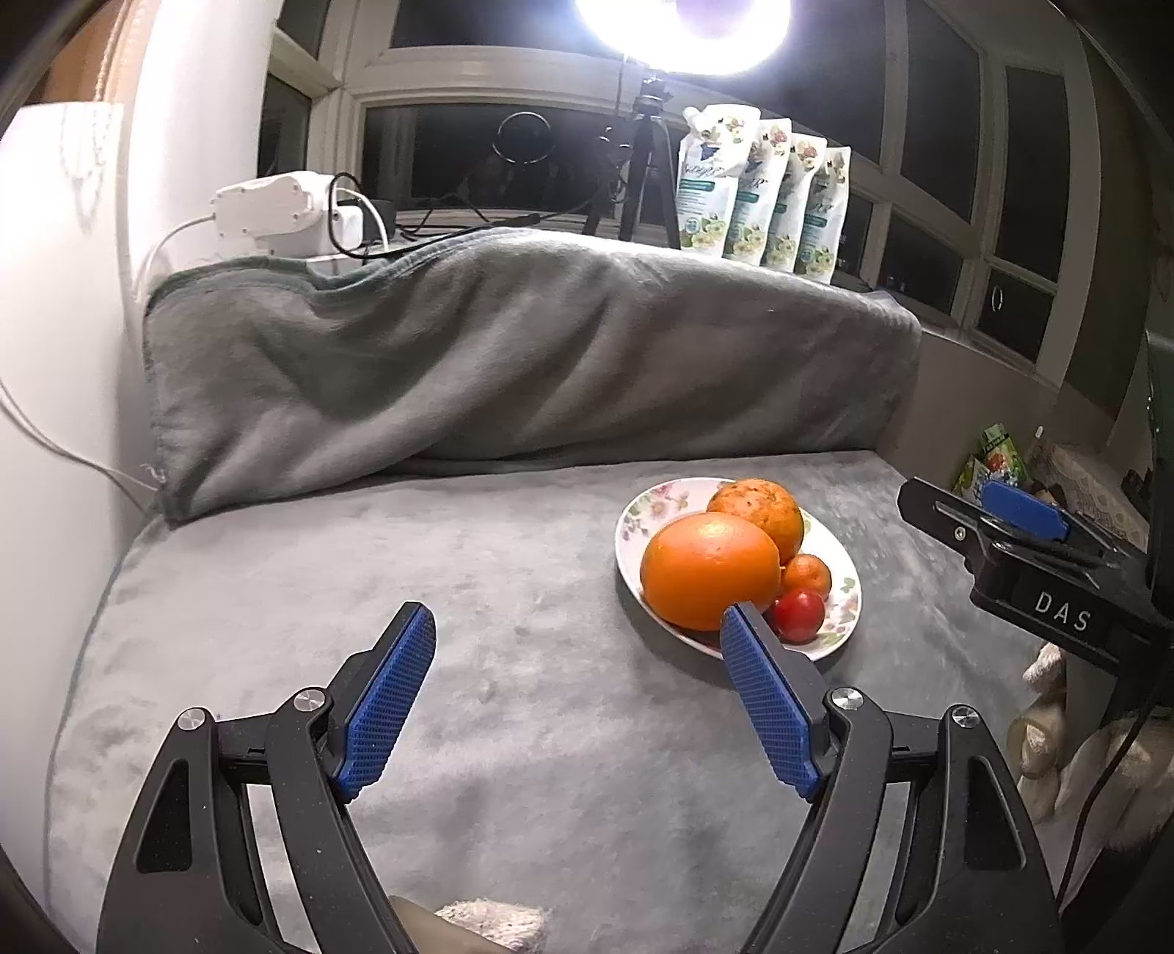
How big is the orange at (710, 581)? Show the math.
Real span ≈ 6.1 cm
Edge pixels: (710, 513), (710, 630)
Apparent span = 630 - 513 = 117 px
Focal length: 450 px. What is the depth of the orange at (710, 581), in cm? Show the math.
Depth = focal length · real span / apparent span = 450 · 6.1 / 117 = 23.5 cm
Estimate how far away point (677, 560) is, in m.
0.221
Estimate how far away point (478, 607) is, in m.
0.268
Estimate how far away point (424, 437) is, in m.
0.339
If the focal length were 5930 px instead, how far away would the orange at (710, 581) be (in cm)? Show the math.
Depth = focal length · real span / apparent span = 5930 · 6.1 / 117 = 309.2 cm
